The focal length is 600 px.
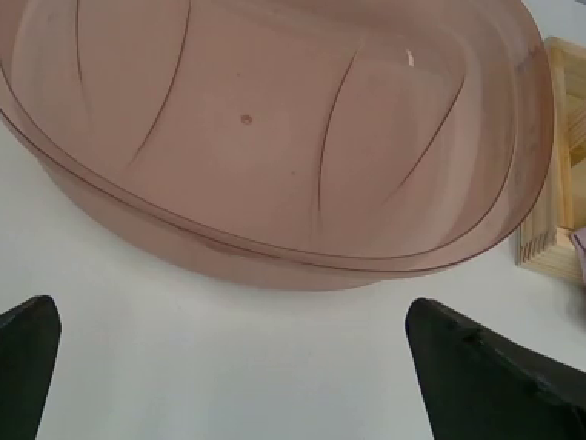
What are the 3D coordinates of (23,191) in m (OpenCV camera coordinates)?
(-0.198, -0.021, 0.426)

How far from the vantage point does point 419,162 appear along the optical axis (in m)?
0.52

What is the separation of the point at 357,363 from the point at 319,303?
0.05 meters

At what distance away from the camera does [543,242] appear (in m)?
0.51

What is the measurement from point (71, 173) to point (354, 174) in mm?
262

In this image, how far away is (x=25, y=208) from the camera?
42.1cm

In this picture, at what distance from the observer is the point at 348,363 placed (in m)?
0.44

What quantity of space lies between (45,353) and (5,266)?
29.6 cm

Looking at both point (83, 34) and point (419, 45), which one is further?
point (419, 45)

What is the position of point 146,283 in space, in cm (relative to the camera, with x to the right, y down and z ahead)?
(-10.5, 4.6, 42.3)

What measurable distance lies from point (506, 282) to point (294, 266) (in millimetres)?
256

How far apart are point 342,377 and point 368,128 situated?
0.23 metres

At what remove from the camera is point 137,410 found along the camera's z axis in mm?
383

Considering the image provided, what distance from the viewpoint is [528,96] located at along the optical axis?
1.606 feet

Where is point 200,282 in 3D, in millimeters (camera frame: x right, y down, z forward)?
(-68, 46, 436)

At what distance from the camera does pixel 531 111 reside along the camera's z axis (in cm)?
48.0

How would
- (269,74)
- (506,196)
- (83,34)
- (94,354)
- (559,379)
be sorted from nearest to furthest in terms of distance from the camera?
(559,379), (94,354), (506,196), (83,34), (269,74)

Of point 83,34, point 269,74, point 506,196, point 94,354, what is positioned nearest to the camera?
point 94,354

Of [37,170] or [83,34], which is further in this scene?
[83,34]

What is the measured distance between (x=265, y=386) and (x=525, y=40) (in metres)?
0.35

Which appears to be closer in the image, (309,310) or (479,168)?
(309,310)

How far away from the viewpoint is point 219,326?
16.77 inches

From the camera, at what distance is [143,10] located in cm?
52.7
